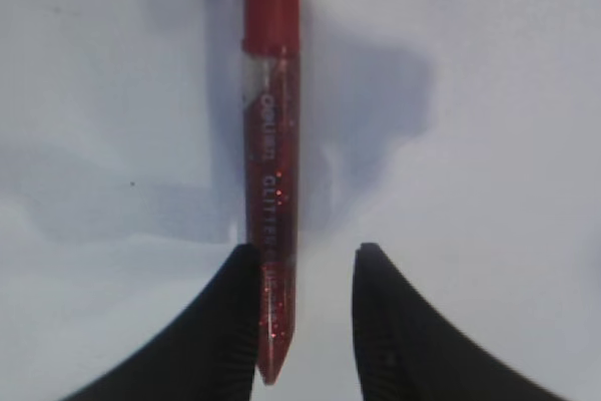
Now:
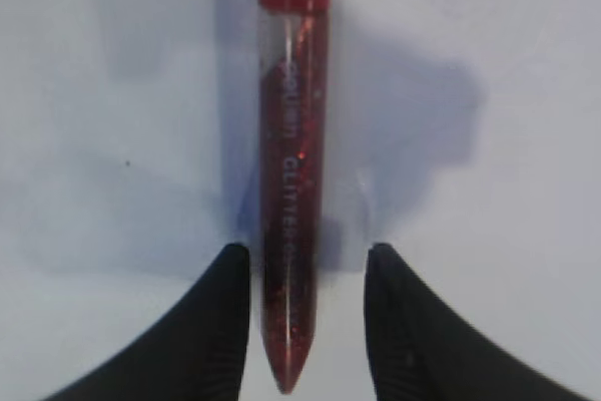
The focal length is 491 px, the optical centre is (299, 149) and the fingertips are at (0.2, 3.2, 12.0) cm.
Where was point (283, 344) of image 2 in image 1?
[267, 340]
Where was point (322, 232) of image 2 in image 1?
[298, 233]
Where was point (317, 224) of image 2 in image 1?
[293, 230]
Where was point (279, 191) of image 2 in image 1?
[261, 205]
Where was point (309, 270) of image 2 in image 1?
[287, 270]
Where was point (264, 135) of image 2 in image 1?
[248, 157]
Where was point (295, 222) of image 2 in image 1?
[275, 230]
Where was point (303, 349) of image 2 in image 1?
[284, 342]
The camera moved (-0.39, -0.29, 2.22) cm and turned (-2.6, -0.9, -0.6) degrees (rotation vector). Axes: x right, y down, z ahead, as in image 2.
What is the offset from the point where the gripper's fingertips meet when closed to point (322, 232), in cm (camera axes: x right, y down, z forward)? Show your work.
Match in image 1: (298, 233)
Lens distortion: small
Without the rotation = (298, 233) rotated by (2.6, 0.9, 0.6) degrees = (305, 210)
Disparity in y = 210 − 232 = -22 px
Pixels from centre = 210 − 149 = 61 px
Depth = (focal length × move down − pixels from centre × move ahead) / disparity = (491 × (-0.29) − 61 × 2.22) / (-22) = (-142.39 − 135.42) / (-22) = -277.81 / (-22) = 12.6 cm
Right of the camera = (x − centre x) × depth / focal length = (322 − 299) × 12.6 / 491 = 0.6 cm
Down from the camera = (y − centre y) × depth / focal length = (232 − 149) × 12.6 / 491 = 2.1 cm
Offset = (right, down, depth) − fingertips = (0.6, 2.1, 12.6) − (0.2, 3.2, 12.0) = (0.4, -1.1, 0.6) cm
Would the fingertips close on that exact spot? maybe
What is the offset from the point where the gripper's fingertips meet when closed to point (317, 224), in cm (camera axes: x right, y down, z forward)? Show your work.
Match in image 1: (293, 230)
Lens distortion: small, but the shift is too small to rely on once the turn is undone
Estimated depth ≈ 11.0 cm
Right of the camera = (x − centre x) × depth / focal length = (317 − 299) × 11.0 / 491 = 0.4 cm
Down from the camera = (y − centre y) × depth / focal length = (224 − 149) × 11.0 / 491 = 1.7 cm
Offset = (right, down, depth) − fingertips = (0.4, 1.7, 11.0) − (0.2, 3.2, 12.0) = (0.2, -1.5, -1.0) cm
Would the fingertips close on that exact spot? maybe
